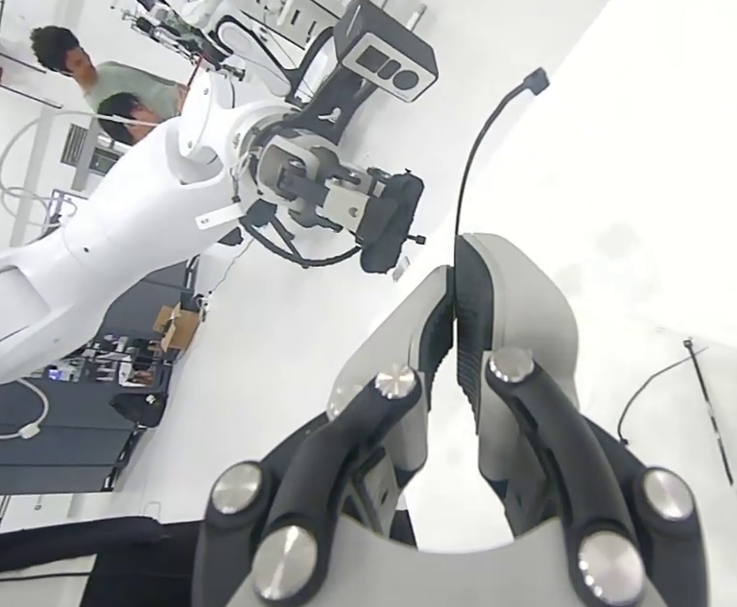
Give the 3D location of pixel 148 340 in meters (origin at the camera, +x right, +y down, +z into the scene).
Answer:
(-2.297, 0.353, 5.300)

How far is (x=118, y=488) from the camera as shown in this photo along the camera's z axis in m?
5.624

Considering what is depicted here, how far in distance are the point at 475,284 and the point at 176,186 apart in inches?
13.84

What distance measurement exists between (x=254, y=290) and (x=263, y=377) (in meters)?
0.953

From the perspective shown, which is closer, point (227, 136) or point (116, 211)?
point (227, 136)

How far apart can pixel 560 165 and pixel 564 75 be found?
11.3 centimetres

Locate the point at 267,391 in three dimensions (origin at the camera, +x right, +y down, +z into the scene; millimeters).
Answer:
(-596, 539, 2978)

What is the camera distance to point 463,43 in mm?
1956

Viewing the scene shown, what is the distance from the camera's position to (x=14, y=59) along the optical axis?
222.09 inches

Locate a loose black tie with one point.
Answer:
(702, 386)

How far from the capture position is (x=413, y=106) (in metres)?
2.256

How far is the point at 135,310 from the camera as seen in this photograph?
516.7 centimetres

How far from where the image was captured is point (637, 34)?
336 mm

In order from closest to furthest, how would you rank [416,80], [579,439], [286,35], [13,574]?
[579,439] < [416,80] < [13,574] < [286,35]

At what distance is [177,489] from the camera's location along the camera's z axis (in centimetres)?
389.0

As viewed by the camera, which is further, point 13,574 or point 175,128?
point 13,574

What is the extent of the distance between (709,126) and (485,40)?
190.9 cm

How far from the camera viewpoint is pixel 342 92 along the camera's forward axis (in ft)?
1.017

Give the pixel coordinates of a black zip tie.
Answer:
(473,145)
